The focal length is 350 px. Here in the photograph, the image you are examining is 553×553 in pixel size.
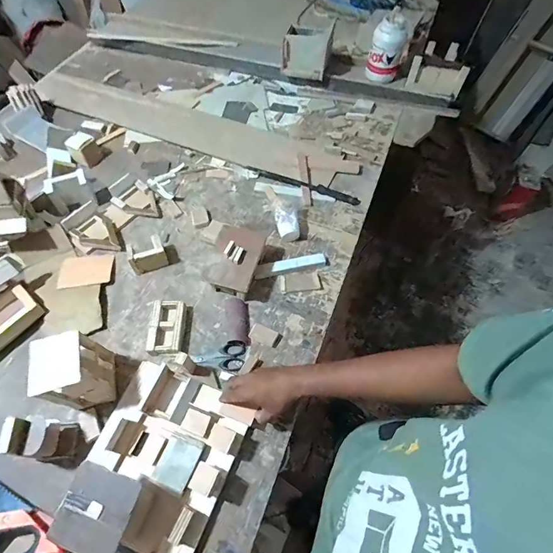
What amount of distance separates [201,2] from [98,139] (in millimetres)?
734

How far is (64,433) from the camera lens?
23.88 inches

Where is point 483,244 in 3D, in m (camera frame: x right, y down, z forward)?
(1.092, -0.161, 1.918)

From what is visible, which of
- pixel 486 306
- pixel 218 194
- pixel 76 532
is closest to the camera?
pixel 76 532

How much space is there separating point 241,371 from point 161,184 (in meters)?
0.59

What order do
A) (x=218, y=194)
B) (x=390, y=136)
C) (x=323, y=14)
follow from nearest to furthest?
(x=218, y=194) → (x=390, y=136) → (x=323, y=14)

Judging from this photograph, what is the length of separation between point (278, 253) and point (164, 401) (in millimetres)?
421

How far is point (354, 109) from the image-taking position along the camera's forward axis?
1.17 meters

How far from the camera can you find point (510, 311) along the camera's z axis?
1.75 metres

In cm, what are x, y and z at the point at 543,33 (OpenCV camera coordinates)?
(141.5, -127.8, 202.4)

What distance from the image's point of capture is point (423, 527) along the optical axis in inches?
11.34

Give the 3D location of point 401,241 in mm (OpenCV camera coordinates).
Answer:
(617, -168, 1792)

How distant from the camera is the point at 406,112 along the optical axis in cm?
111.5

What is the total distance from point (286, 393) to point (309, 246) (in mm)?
411

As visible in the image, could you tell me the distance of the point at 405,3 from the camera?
1536mm

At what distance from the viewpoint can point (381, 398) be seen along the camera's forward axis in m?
0.52

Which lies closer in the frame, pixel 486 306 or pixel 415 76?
pixel 415 76

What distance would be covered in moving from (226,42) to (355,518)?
5.099ft

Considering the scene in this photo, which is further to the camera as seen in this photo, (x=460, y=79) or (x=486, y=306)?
(x=486, y=306)

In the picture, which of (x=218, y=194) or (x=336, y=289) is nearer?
(x=336, y=289)

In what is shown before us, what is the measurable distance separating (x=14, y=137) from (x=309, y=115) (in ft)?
2.92

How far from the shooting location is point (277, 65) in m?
1.27

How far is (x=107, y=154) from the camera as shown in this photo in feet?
3.41
